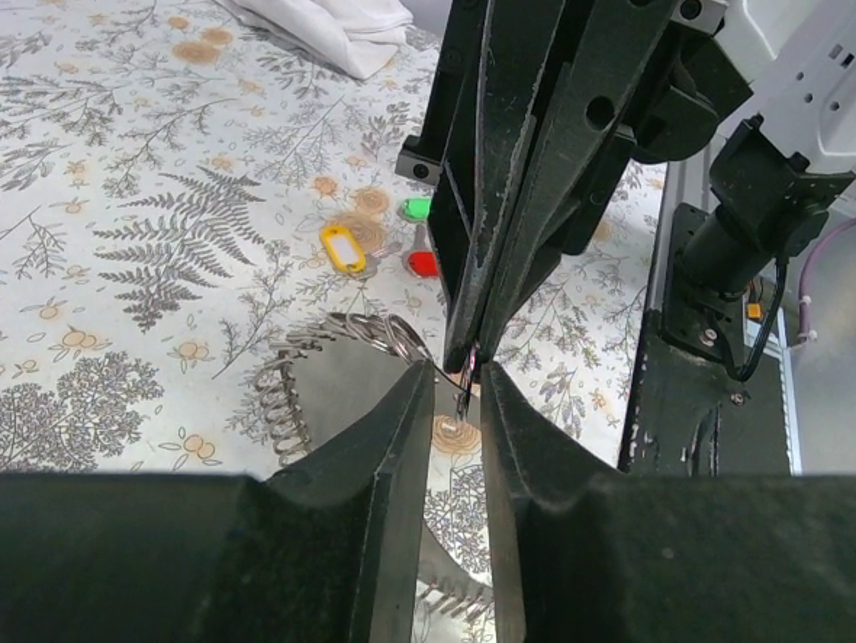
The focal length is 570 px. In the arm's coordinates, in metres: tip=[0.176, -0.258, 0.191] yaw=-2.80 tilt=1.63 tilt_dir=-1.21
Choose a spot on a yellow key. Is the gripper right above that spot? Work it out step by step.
Yellow key: pixel (346, 248)
Where the gripper would land: (453, 372)
Gap right in the image: about -0.040 m
Gap up in the image: about 0.222 m
Image right, in the arm's axes = (cos(yaw), sin(yaw)) = (cos(-2.80), sin(-2.80)) = (-0.942, -0.335)
Image up, in the arm's axes = (-sin(yaw), cos(yaw)) = (0.335, -0.942)
Move = gap right * image right + gap up * image up = -0.040 * (-0.942, -0.335) + 0.222 * (0.335, -0.942) = (0.112, -0.196) m
New position = tip + move = (0.176, -0.258) + (0.112, -0.196) = (0.288, -0.454) m
Distance to move = sqrt(0.112^2 + (-0.196)^2) = 0.226 m
Lined up (within 0.02 m)? 0.226 >= 0.02, so no
